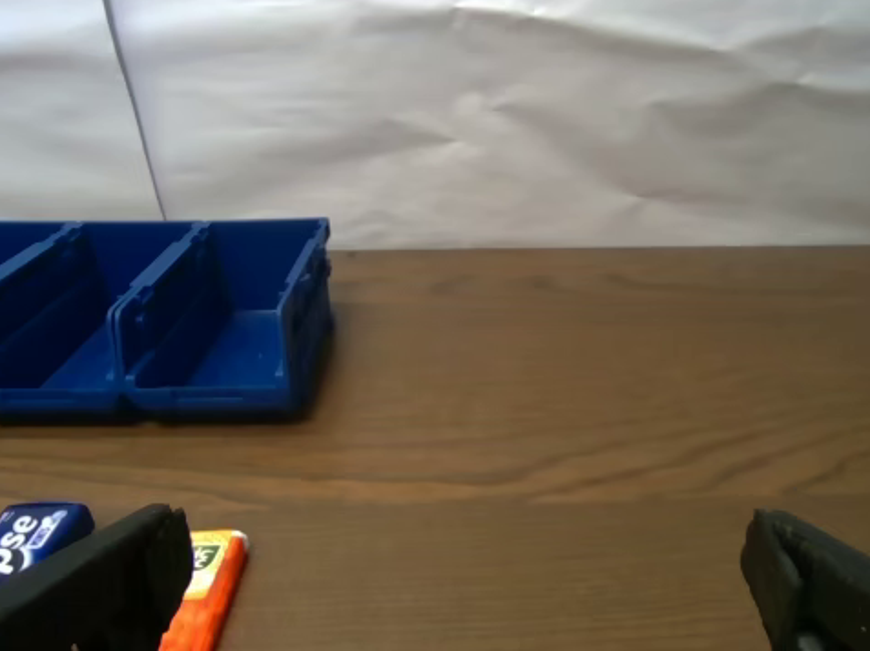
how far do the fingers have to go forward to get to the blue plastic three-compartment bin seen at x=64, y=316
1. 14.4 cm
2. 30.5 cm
2.
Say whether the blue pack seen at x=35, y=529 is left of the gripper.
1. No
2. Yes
2.
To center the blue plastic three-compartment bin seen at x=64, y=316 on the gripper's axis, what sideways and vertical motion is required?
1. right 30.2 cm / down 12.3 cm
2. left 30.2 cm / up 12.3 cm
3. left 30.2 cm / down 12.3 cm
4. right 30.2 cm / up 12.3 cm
3.
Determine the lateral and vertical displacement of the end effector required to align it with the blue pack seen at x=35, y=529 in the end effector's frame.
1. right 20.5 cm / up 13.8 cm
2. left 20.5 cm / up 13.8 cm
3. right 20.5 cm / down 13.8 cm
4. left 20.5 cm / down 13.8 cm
4.
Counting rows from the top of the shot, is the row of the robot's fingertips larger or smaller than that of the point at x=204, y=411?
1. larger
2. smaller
1.
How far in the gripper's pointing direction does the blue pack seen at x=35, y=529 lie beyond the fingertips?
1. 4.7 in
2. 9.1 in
1.
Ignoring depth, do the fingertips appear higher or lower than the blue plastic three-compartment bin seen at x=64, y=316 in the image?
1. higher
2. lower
2.
